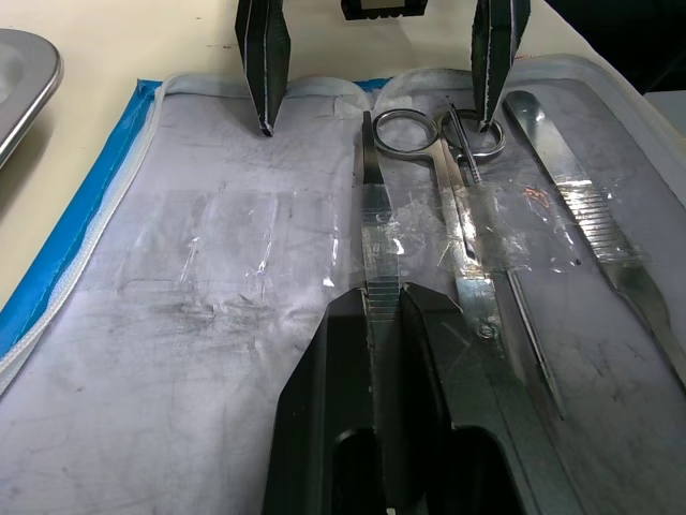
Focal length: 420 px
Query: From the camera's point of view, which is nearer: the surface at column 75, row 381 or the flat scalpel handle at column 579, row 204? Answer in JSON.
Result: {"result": "surface at column 75, row 381"}
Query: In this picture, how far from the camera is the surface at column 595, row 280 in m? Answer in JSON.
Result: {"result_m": 0.105}
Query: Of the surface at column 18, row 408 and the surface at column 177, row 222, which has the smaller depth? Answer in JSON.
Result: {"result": "surface at column 18, row 408"}
